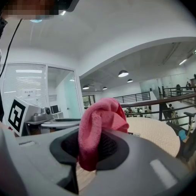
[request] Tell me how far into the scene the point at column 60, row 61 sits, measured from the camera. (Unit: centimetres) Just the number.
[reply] 154.7
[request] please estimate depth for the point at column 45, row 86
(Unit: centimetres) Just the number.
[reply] 115.1
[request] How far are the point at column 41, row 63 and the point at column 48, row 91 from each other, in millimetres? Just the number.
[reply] 892
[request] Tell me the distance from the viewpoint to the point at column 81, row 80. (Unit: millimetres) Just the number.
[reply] 5579
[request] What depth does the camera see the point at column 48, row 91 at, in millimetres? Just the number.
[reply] 1201
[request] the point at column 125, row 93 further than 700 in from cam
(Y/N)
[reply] N
